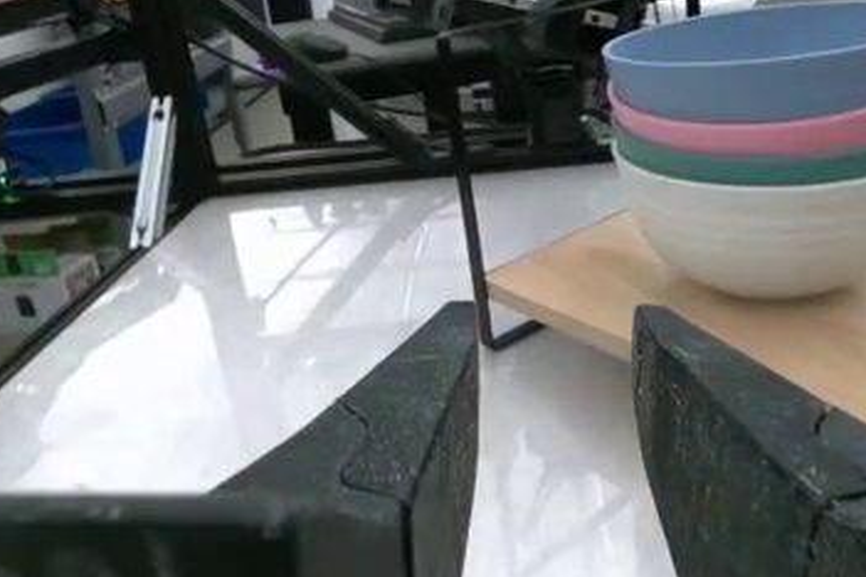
**gripper has to go left to reach the teal bowl at (679, 163)?
a) Yes b) No**
b)

**gripper has to go left to reach the pink bowl at (837, 134)?
a) No b) Yes**
a)

**what's the forward distance to the teal bowl at (679, 163) from the fingertips along the gripper's axis
a) 9.5 inches b) 6.2 inches**
a)

**Is the gripper going to be short of the pink bowl at (837, 134) even after moving 10 inches in the direction it points?
a) No b) Yes**
a)

